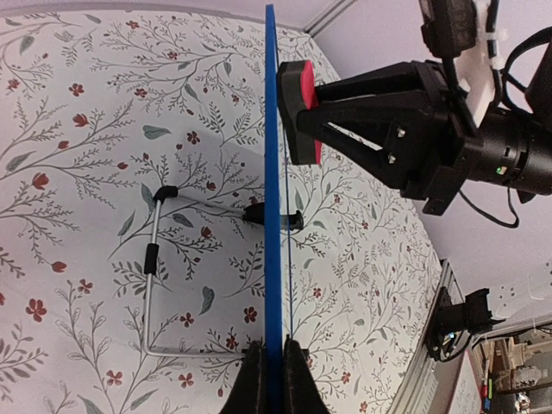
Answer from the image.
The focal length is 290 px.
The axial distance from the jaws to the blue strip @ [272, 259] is 2.0 cm.
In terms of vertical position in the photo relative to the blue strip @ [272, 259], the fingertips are further down.
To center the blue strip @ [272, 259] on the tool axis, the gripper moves 0.1 cm left and 2.6 cm up.
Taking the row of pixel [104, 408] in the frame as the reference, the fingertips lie above it.
